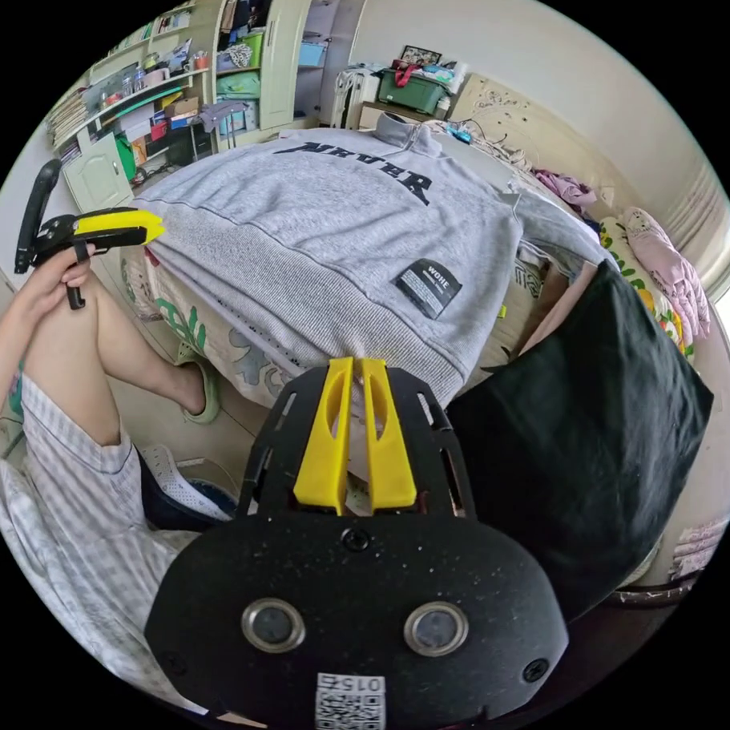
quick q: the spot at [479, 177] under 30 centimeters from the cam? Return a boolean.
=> false
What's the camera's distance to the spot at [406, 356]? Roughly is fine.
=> The spot at [406, 356] sits about 20 centimeters away.
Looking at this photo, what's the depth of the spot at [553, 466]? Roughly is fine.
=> Depth: 15 centimeters.
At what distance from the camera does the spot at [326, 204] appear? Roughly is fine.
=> The camera is 27 centimeters from the spot at [326, 204].
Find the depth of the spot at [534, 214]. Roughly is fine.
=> Looks like 35 centimeters.
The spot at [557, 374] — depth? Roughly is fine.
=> 19 centimeters from the camera.
